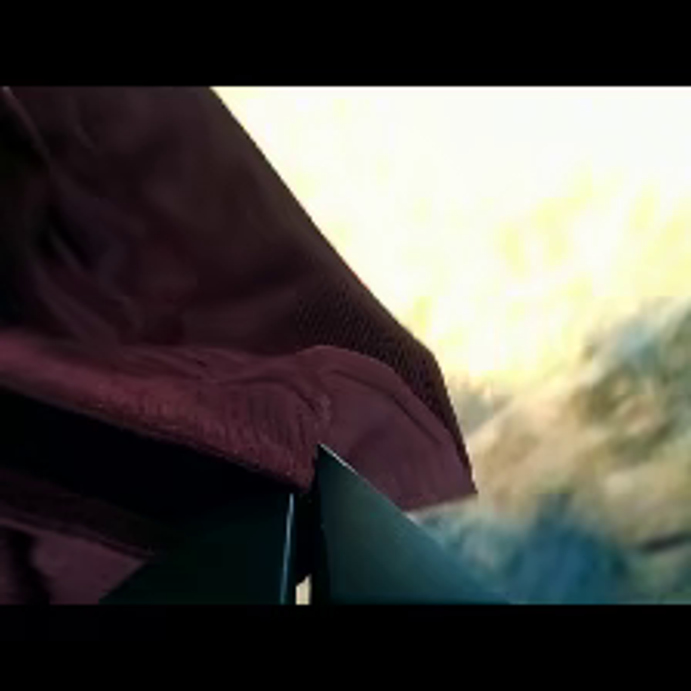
- What's the range from the camera to the point at (677, 476) in cm?
- Approx. 37 centimeters
- What's the depth of the point at (334, 161) in this frame in cm?
- Approx. 39 centimeters
- Camera-to-point at (359, 248) range in cm?
- Approx. 39 centimeters
- What's the distance from my viewpoint to the point at (584, 451) in cm?
- Approx. 38 centimeters
- Determine whether the point at (667, 229) is located at a distance greater than 71 centimeters from the camera. True or false?
- False
- In this picture, how far from the camera is the point at (488, 226) in cm?
- Approx. 38 centimeters
- Taking depth into account, what's the distance between the point at (359, 248) and the point at (488, 226) in cm?
- Approx. 7 centimeters
- From the viewpoint of this shot, is the point at (458, 124) under 20 centimeters away? True or false?
- False
